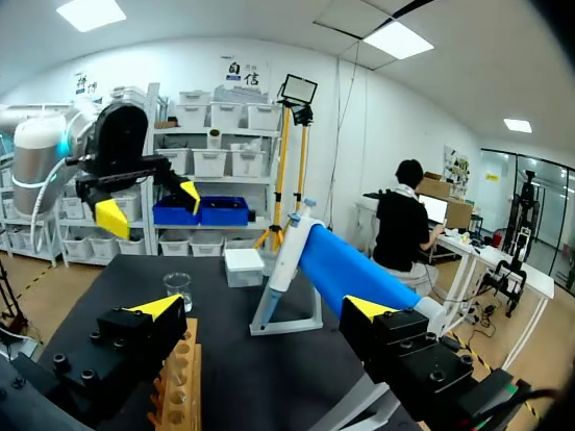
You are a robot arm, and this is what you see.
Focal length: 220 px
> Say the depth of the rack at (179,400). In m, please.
0.187 metres.
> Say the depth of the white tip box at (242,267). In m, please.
0.603 metres.
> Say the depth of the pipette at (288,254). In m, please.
0.316 metres.
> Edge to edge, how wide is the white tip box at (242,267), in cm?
10.8 centimetres.
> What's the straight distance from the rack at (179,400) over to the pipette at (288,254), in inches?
10.0 inches.
